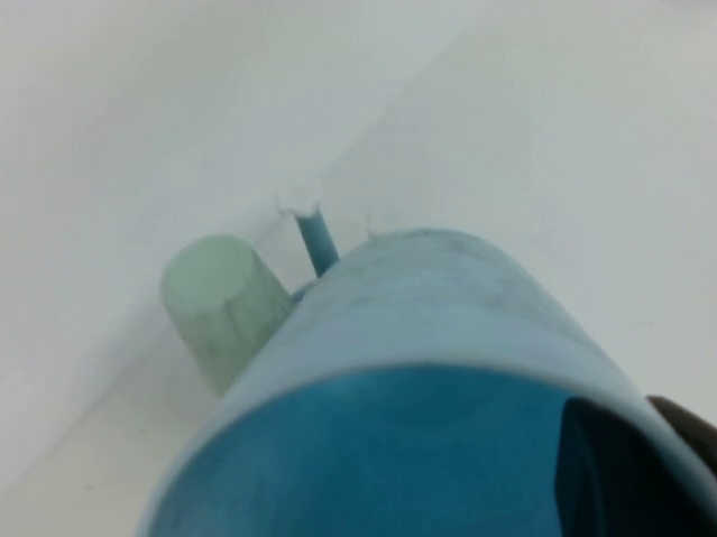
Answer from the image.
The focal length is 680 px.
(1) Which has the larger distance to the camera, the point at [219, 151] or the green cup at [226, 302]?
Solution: The point at [219, 151].
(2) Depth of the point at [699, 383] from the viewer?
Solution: 44.0cm.
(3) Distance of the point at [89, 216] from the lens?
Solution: 48.9cm.
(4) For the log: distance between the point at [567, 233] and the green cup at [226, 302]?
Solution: 29.7cm.
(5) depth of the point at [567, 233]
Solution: 55.4cm.
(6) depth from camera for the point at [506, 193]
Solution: 60.4cm.
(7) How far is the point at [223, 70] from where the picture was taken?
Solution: 53.1cm.
